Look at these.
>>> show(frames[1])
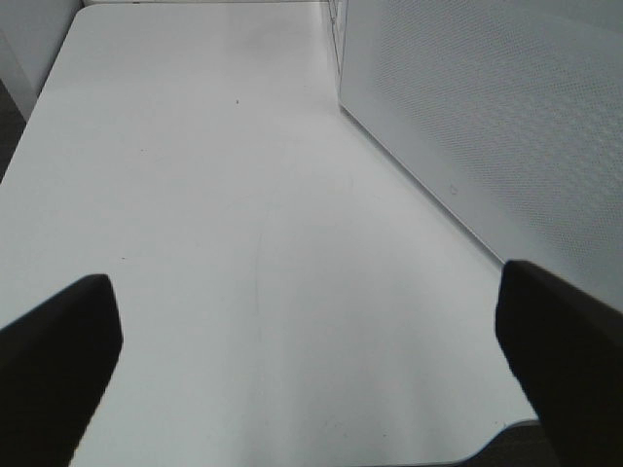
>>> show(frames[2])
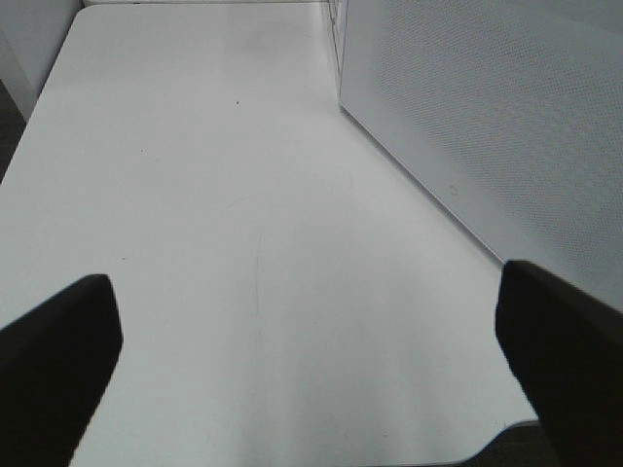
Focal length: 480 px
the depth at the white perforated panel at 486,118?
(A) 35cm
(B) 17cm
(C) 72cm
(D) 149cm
A
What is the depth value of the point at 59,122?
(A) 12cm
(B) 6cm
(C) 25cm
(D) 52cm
D
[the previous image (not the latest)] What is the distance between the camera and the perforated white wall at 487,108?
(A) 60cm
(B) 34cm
B
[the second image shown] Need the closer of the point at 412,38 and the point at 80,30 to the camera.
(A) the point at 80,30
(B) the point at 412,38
B
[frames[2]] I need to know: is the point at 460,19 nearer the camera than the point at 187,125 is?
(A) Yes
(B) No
A
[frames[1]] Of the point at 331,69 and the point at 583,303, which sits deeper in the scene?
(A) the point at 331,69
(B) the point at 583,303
A
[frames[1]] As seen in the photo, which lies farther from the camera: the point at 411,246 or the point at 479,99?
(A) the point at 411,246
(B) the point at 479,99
A
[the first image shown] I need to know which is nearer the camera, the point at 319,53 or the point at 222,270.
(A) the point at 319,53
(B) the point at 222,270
B
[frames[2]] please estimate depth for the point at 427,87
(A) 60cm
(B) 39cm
B
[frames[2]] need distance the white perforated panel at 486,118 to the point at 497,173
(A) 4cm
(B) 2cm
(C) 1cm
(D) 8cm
A
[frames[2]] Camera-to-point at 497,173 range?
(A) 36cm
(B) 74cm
A
